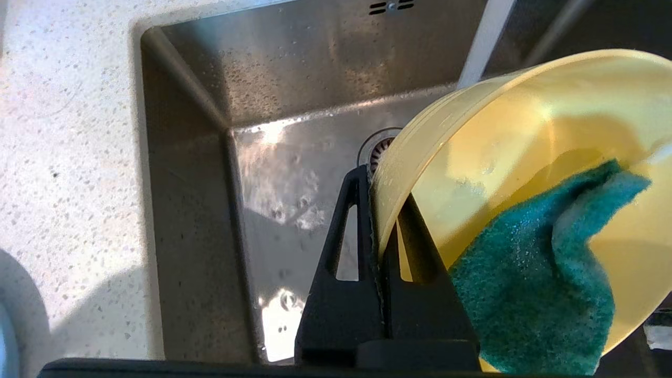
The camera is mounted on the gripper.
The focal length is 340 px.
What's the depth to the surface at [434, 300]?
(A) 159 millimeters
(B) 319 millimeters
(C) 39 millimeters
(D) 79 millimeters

D

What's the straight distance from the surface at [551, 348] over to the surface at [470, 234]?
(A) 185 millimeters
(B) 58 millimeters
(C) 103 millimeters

B

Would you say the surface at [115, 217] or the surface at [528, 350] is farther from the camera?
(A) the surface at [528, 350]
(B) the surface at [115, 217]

B

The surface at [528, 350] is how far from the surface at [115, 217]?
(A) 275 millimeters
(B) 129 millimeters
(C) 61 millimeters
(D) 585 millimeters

A

